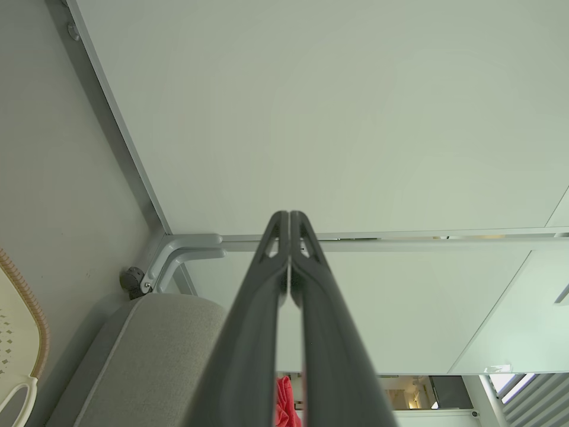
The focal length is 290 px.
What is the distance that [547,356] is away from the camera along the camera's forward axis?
4.481 feet

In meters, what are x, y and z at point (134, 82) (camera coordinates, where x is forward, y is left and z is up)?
(0.614, 0.326, 0.286)

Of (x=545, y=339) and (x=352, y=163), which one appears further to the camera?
(x=545, y=339)

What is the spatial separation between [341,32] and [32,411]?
3.023 feet

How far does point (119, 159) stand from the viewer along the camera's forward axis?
772 mm

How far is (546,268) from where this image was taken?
3.145 ft

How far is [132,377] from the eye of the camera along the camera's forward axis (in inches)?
21.10

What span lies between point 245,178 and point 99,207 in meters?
0.367

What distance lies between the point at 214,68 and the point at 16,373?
1.975ft

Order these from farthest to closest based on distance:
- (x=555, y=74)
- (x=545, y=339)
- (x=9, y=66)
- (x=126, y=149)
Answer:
1. (x=545, y=339)
2. (x=126, y=149)
3. (x=555, y=74)
4. (x=9, y=66)

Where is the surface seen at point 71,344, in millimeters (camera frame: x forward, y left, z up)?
(607, 458, -282)

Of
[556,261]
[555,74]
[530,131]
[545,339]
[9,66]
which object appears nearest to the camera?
[9,66]

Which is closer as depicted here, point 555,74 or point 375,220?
point 555,74

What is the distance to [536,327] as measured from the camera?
3.922 ft

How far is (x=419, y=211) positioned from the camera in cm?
82.6

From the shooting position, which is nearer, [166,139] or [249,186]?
[166,139]

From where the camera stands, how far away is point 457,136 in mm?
670

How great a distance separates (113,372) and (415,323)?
3.630ft

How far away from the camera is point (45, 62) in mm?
537

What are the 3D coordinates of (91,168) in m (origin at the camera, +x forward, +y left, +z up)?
(0.672, 0.458, 0.107)

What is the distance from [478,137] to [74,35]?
3.077ft

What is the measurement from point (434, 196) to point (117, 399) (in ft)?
2.781

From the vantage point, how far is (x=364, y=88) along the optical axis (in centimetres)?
61.0
